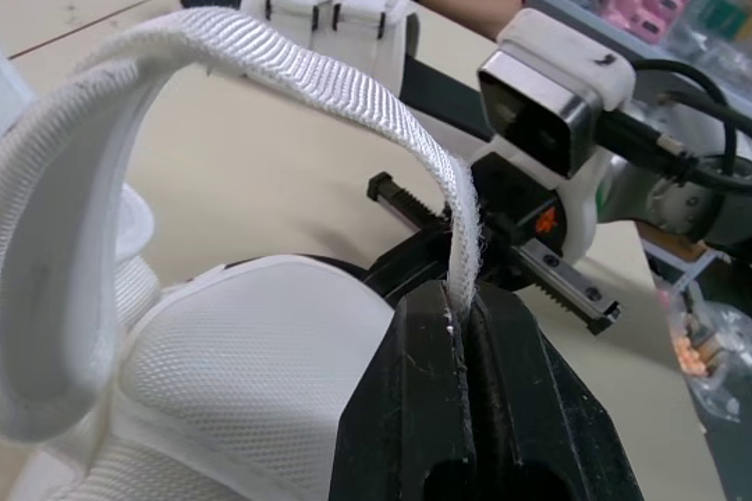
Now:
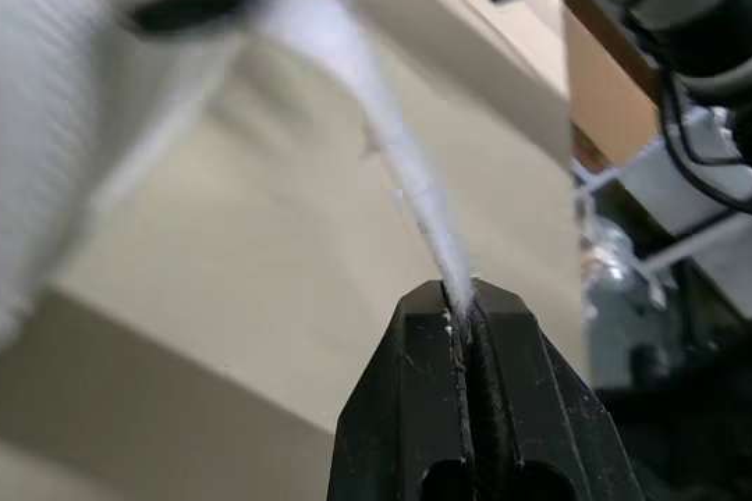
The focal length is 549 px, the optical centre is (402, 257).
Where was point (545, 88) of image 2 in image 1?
[636, 292]
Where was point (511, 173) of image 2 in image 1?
[633, 402]
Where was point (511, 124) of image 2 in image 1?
[620, 350]
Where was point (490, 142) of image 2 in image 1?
[609, 379]
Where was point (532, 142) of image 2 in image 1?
[642, 359]
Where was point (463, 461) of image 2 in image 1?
on the gripper
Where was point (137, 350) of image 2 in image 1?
out of view
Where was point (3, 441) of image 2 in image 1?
out of view
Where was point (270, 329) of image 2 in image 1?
out of view
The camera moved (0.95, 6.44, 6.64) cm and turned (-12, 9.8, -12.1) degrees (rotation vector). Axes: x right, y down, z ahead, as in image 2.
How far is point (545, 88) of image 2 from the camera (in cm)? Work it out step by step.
Same point in image 1: (636, 292)
Lens distortion: small
Without the rotation = (636, 292) rotated by (12, -9.8, 12.1) degrees = (532, 215)
Shift in y = 215 - 88 = 127 px
Pixels from centre = 215 - 257 = -42 px
Depth = (focal length · move down - pixels from centre · move ahead) / shift = (549 · 6.44 - (-42) · 6.64) / 127 = (3535.56 - (-278.88)) / 127 = 3814.44 / 127 = 30.0 cm
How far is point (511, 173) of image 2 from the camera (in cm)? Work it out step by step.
Same point in image 1: (633, 402)
Lens distortion: small
Without the rotation = (633, 402) rotated by (12, -9.8, 12.1) degrees = (503, 312)
Shift in y = 312 - 173 = 139 px
Pixels from centre = 312 - 257 = 55 px
Depth = (focal length · move down - pixels from centre · move ahead) / shift = (549 · 6.44 - 55 · 6.64) / 139 = (3535.56 - 365.2) / 139 = 3170.36 / 139 = 22.8 cm
